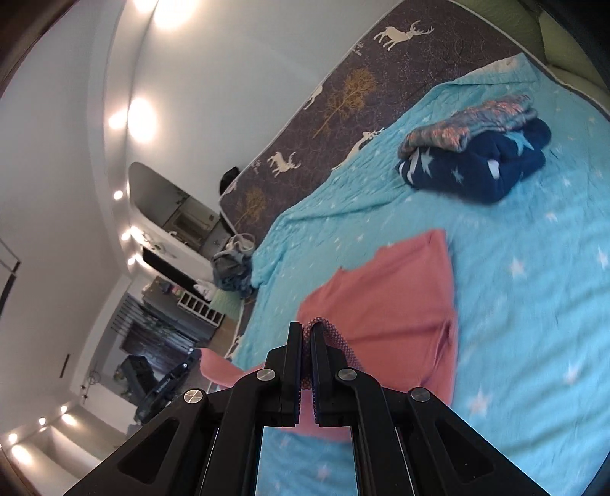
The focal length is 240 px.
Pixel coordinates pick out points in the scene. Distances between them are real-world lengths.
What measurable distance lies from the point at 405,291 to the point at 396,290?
1.9 centimetres

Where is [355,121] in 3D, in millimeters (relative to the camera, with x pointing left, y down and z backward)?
(-205, -620, -835)

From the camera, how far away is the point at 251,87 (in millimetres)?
1070

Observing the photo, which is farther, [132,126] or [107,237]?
[107,237]

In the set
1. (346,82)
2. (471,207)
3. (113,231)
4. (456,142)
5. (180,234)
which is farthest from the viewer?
(180,234)

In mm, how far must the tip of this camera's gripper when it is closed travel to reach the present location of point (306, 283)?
536

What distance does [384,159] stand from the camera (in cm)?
69.1

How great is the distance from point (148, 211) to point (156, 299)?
183.3 cm

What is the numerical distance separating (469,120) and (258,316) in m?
1.117

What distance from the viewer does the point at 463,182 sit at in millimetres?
270

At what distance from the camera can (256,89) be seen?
1.073m

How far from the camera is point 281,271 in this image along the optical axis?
1.113 m

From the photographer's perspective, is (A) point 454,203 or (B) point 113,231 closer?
(A) point 454,203

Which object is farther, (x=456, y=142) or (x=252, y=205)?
(x=252, y=205)

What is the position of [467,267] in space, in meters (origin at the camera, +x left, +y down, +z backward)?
(-0.210, -0.002, -0.255)

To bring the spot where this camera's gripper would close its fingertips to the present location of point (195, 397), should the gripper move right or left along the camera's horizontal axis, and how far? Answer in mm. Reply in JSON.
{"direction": "left", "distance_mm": 40}

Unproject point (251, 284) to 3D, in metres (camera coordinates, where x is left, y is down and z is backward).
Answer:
(0.333, 0.091, -1.380)

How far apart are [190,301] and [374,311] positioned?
175.68 inches

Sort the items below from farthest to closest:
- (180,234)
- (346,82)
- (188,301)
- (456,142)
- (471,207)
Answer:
(188,301) > (180,234) > (346,82) > (471,207) > (456,142)

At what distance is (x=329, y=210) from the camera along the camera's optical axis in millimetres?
892

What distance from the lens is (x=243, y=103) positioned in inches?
45.80

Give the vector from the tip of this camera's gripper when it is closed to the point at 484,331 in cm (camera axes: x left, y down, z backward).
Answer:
(-18.9, 3.1, -6.4)

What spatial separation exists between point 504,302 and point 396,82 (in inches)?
34.73

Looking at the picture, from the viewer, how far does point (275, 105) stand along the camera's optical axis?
1140 mm

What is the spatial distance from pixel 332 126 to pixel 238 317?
1291 mm

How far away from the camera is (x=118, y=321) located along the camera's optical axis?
377.4 centimetres

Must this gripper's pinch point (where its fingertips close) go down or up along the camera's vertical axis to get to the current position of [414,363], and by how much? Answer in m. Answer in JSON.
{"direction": "down", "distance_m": 0.073}
